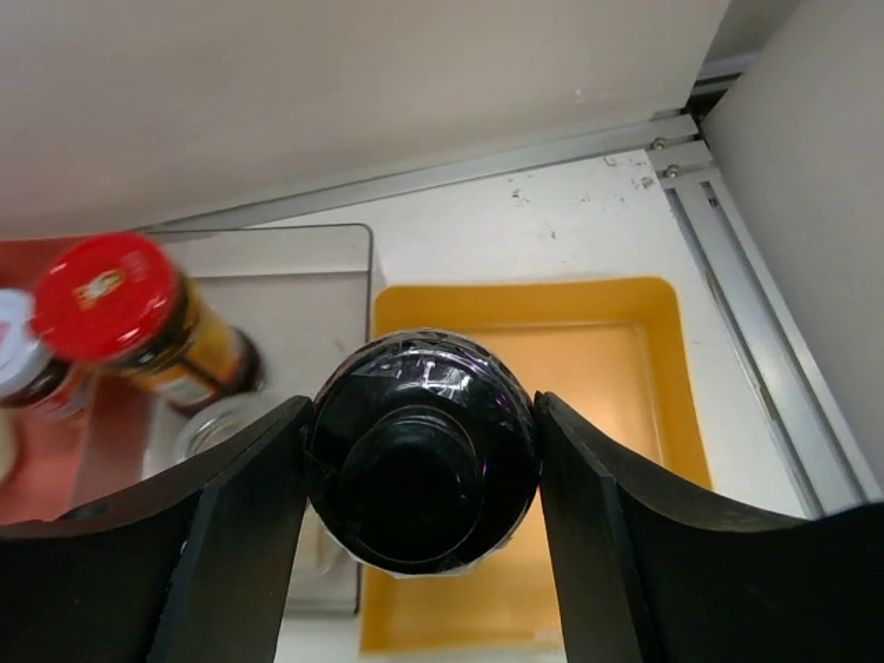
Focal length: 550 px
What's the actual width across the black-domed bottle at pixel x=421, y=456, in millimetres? The estimated width of the black-domed bottle at pixel x=421, y=456 is 55 mm.
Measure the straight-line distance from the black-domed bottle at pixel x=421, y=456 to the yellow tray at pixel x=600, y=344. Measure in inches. The vector from the black-domed bottle at pixel x=421, y=456 to the yellow tray at pixel x=600, y=344 has a length of 11.1 in.
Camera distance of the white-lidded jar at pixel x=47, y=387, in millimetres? The range from the camera to the white-lidded jar at pixel x=47, y=387 is 296 mm.
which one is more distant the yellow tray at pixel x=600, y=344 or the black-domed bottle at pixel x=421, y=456 Of the yellow tray at pixel x=600, y=344 and the black-domed bottle at pixel x=421, y=456, the one with the larger depth is the yellow tray.
